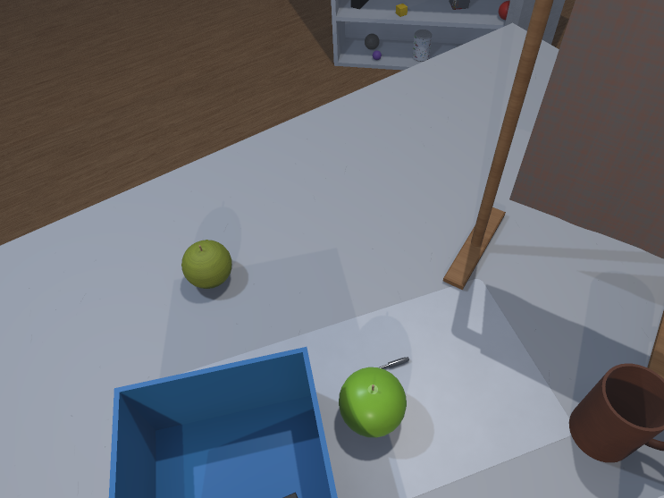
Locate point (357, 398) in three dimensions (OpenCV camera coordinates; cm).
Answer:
(2.8, 16.3, 56.3)

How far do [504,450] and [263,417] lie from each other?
0.926 feet

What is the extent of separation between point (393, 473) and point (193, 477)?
225 mm

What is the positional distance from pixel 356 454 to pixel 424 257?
30.0 cm

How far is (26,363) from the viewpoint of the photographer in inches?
26.93

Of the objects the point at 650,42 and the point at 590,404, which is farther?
the point at 590,404

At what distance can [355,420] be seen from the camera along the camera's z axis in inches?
22.18

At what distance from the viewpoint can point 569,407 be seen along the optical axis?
2.018 feet

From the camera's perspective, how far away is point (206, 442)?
1.990ft

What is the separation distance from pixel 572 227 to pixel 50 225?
2.687 feet

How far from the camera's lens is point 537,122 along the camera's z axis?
1.800 ft

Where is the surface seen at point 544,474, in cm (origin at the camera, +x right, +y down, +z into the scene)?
(23.5, 24.9, 57.1)

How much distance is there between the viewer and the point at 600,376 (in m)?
0.636

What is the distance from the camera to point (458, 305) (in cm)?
70.7

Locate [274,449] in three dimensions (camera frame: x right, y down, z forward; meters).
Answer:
(-0.066, 0.231, 0.598)

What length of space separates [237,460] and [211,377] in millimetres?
119

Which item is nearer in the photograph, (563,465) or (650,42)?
(650,42)

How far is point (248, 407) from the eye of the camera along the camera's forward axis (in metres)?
0.623

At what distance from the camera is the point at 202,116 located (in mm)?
2087

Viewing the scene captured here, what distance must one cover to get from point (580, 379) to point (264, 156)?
60.3cm
